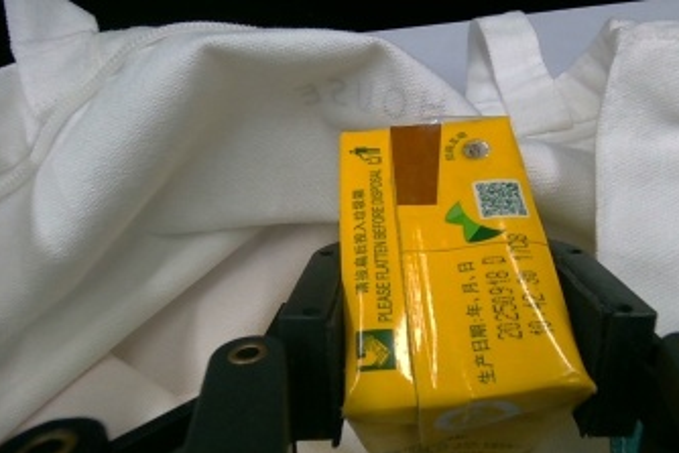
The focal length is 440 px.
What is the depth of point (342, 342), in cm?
7.2
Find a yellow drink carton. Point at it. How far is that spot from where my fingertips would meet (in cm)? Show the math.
Where the fingertips would meet: at (442, 269), depth ≈ 11.2 cm
Yellow drink carton: at (466, 374), depth ≈ 6.7 cm
Forward = object depth − fingertip depth = 6.7 − 11.2 = -4.5 cm
Right of the fingertips ≈ 0.0 cm
Down from the fingertips ≈ 1.3 cm
Distance = √(forward² + right² + down²) = √((-4.5)² + 0.0² + 1.3²) = 4.7 cm
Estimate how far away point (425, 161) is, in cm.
8.2
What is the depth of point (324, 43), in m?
0.124
